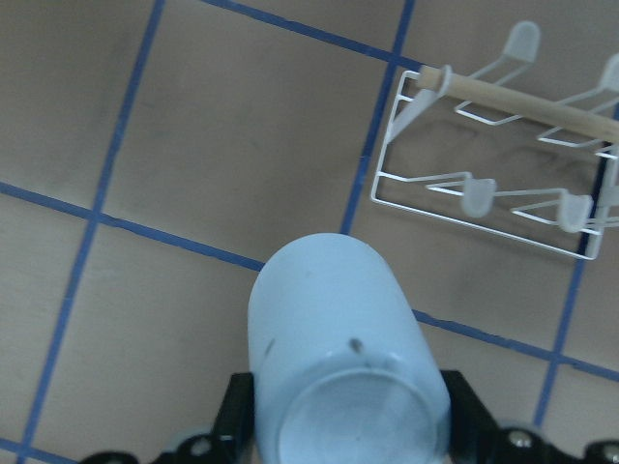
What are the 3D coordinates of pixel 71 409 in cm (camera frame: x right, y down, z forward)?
(-23.6, 17.4, 43.9)

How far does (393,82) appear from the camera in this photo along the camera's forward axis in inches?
17.59

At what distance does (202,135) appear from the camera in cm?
44.3

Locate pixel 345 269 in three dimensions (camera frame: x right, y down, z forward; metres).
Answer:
(0.013, 0.014, 0.165)

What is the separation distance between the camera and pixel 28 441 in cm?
43.8

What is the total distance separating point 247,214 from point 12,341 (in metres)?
0.262

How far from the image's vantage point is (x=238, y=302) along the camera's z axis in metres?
0.444

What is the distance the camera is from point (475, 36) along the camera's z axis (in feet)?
1.478

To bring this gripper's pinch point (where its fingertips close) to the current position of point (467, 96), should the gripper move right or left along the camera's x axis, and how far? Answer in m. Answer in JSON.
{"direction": "right", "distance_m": 0.085}

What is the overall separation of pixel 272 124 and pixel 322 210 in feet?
0.323

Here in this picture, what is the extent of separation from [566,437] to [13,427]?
21.64 inches

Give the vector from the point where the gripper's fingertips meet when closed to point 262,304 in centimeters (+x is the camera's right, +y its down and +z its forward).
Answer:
(-3.0, -3.1, 0.8)

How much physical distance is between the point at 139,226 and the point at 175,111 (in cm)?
11.9

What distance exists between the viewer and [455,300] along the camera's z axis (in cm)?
44.8

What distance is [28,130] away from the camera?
439 mm

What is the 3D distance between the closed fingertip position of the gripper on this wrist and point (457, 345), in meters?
0.322

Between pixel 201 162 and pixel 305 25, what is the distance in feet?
0.559

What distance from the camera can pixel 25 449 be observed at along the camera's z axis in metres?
0.438

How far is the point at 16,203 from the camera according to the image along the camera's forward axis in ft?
1.441

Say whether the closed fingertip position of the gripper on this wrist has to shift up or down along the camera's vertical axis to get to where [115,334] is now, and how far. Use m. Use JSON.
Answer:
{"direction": "down", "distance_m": 0.043}

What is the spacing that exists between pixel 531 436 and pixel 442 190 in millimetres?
359

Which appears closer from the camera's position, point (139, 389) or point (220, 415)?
point (220, 415)

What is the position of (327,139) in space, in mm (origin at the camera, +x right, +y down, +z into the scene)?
(16, -92, 446)

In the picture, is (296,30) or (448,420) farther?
(296,30)

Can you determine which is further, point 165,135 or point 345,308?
point 165,135
